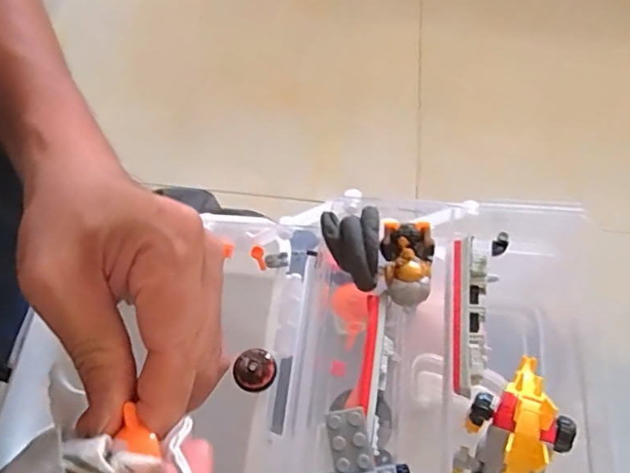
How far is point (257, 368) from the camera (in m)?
0.297
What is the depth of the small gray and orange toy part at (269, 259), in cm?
33.3
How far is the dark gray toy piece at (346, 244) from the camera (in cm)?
26.9
